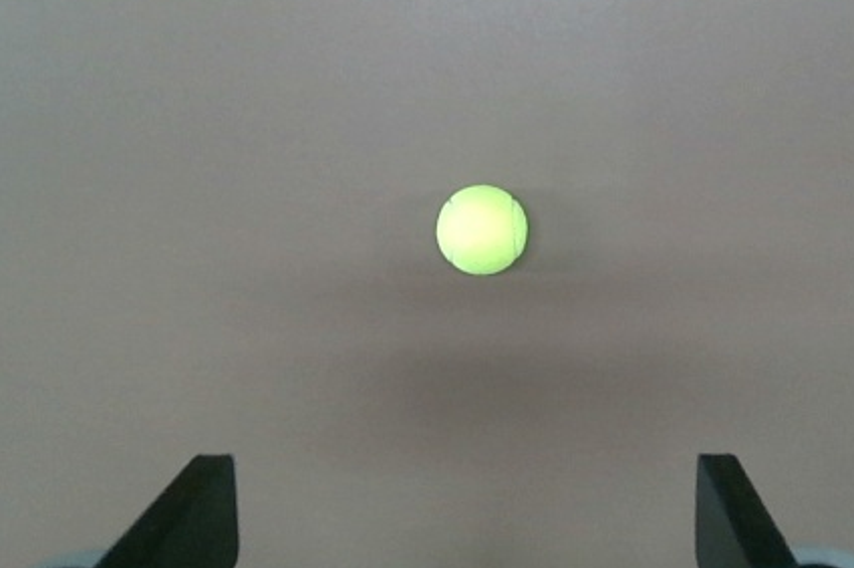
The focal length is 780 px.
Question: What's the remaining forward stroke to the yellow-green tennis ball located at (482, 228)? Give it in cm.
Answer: 39.7 centimeters along the approach axis.

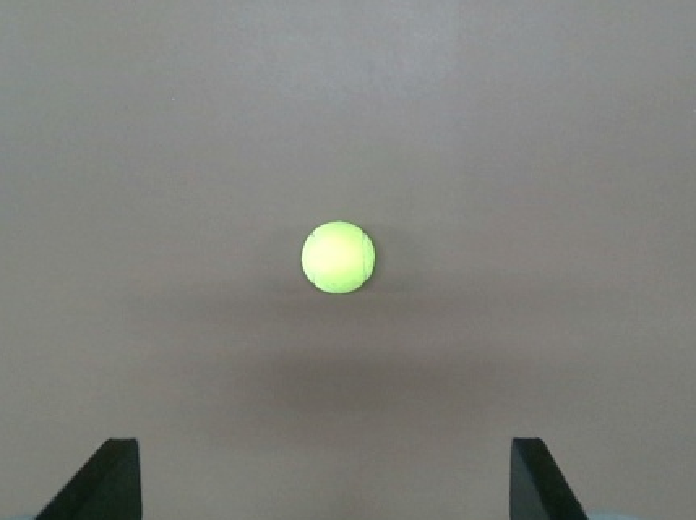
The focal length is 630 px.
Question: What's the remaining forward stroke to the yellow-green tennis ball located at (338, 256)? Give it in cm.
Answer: 39.7 centimeters along the approach axis.

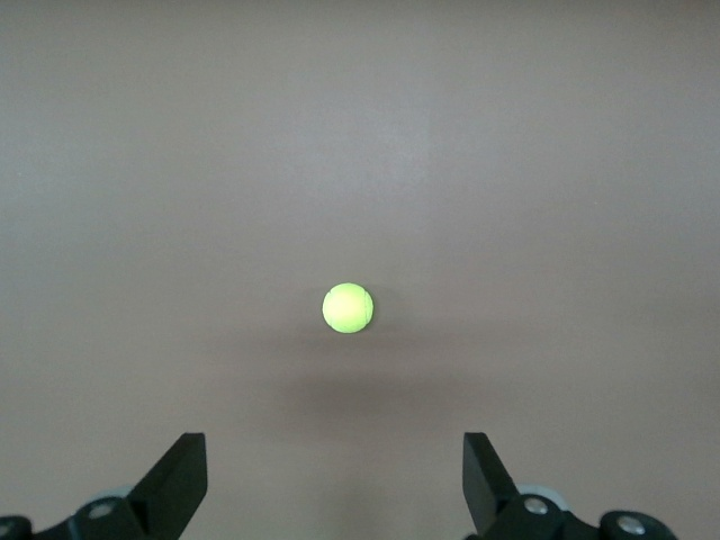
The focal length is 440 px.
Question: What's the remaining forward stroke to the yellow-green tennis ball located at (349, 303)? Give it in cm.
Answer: 39.8 centimeters along the approach axis.

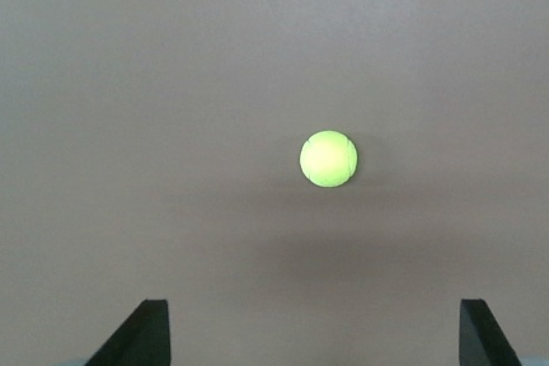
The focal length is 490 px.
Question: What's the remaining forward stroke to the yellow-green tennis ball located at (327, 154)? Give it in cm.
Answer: 39.8 centimeters along the approach axis.

